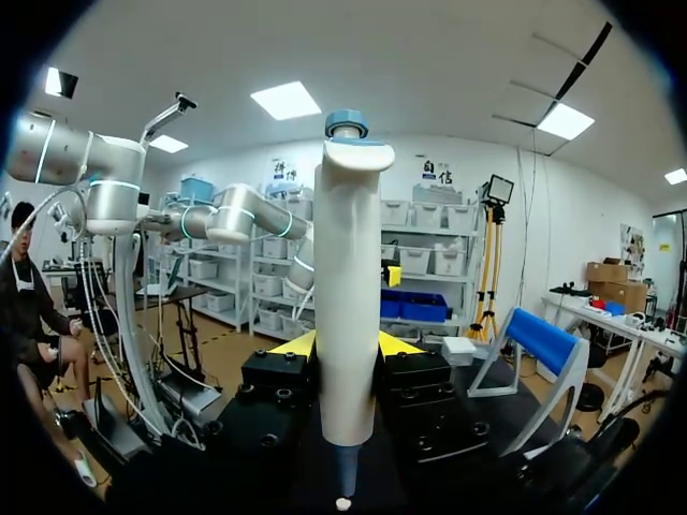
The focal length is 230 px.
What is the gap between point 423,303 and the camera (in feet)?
7.142

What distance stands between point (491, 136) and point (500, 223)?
3.938 feet

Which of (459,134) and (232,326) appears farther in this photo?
(232,326)

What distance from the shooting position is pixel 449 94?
5.241 ft

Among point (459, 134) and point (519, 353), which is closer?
point (519, 353)

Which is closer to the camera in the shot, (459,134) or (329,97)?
(329,97)

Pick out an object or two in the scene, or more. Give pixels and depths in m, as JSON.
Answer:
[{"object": "pipette", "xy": [346, 300], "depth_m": 0.079}]

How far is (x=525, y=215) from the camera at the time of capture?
6.989 feet

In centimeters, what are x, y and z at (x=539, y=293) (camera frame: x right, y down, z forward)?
(242.4, 53.7, 207.0)

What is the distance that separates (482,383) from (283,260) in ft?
6.975

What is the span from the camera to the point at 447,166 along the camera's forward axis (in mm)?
2395

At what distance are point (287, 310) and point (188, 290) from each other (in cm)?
131.6

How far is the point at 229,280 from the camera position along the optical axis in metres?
2.999

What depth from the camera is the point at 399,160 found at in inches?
99.84

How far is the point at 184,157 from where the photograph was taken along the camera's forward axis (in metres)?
3.180

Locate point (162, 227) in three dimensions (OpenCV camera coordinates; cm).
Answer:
(-69.3, -8.6, 63.2)

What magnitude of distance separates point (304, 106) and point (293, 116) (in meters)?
0.261

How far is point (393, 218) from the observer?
2.034 metres
